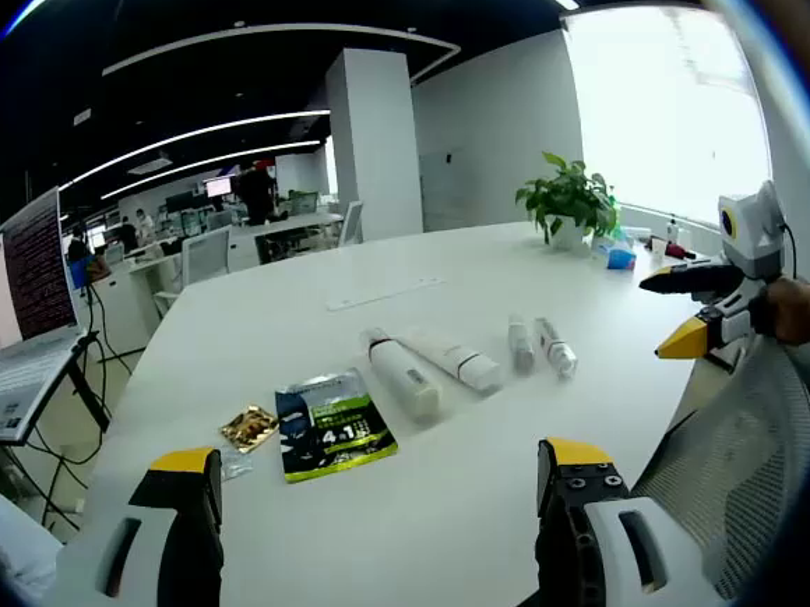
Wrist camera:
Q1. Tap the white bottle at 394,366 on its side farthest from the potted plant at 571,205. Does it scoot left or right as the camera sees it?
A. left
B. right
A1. B.

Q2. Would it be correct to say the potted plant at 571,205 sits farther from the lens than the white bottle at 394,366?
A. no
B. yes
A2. B.

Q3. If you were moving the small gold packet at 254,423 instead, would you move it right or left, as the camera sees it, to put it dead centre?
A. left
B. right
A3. B.

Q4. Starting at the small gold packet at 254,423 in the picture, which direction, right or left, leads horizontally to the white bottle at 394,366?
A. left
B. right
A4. B.

